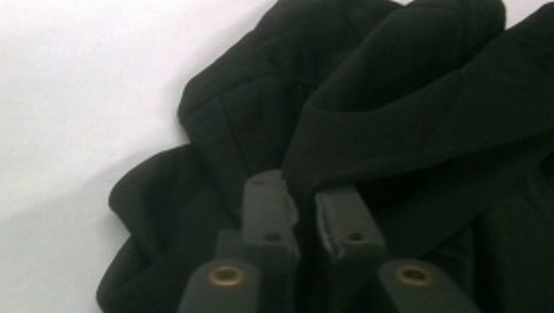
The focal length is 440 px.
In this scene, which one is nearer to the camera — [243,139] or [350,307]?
[350,307]

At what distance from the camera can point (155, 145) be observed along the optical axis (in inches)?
6.39

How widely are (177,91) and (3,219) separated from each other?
8.2 centimetres

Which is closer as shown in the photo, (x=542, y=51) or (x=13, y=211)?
(x=13, y=211)

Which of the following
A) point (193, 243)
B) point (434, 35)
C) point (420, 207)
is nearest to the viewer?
point (193, 243)

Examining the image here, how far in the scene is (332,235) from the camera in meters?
0.083

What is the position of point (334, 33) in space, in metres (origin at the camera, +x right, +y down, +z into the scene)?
(0.026, -0.056, 0.204)

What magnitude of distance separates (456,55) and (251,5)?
102mm

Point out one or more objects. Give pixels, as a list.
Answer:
- black cloth (430, 91)

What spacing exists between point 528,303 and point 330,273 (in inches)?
5.25

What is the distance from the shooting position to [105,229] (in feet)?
0.451

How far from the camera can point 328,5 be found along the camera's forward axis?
209mm

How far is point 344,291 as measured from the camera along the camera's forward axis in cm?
7.8

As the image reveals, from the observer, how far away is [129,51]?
0.590ft

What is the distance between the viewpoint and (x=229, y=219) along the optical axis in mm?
142

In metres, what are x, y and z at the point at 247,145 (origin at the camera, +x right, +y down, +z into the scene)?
(-0.011, -0.004, 0.165)

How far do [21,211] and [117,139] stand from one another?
0.041m

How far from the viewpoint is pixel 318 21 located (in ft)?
0.667
